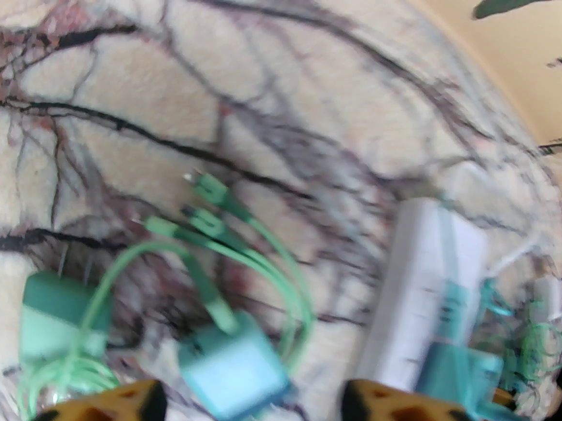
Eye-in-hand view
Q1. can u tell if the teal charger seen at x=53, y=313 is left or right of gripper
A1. left

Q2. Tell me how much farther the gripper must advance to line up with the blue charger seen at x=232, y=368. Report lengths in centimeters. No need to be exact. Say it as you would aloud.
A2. three centimetres

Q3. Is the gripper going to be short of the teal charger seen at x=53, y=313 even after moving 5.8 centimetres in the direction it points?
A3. no

